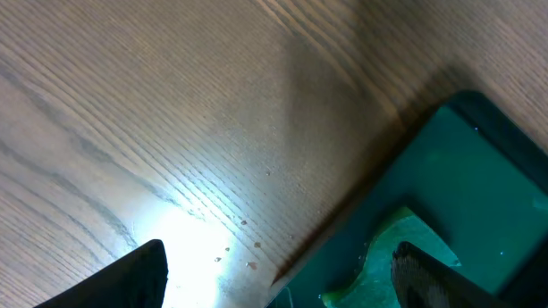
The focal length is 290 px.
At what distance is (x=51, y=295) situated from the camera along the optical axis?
272mm

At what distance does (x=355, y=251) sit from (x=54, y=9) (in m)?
0.350

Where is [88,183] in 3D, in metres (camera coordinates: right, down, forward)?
(-0.169, 0.027, 0.267)

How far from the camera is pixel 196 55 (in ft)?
0.863

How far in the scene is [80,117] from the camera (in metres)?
0.263

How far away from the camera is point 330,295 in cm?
27.5

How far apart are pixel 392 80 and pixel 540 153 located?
159 millimetres

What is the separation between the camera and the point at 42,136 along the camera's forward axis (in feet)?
0.864

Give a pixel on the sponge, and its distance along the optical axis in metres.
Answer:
(377, 268), 0.274 metres

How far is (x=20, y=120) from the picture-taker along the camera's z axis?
0.262 m

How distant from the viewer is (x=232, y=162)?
0.880ft

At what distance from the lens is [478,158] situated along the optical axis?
10.63 inches

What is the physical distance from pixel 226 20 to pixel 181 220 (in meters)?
0.187

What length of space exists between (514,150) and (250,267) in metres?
0.274

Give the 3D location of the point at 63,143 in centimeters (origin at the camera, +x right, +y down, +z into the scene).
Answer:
(-19.1, -1.0, 26.4)
